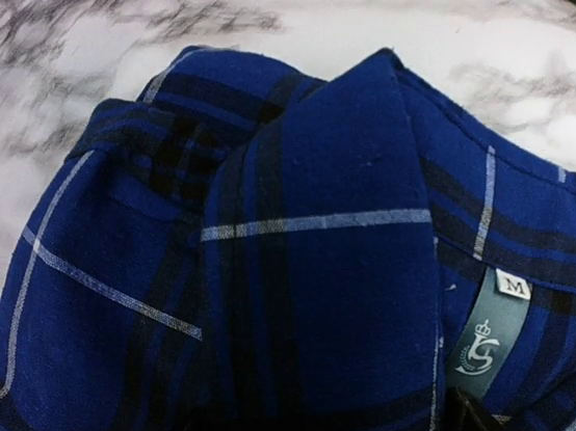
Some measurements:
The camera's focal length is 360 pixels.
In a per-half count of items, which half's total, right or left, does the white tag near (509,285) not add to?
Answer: Left
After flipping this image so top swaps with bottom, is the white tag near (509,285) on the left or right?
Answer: Right
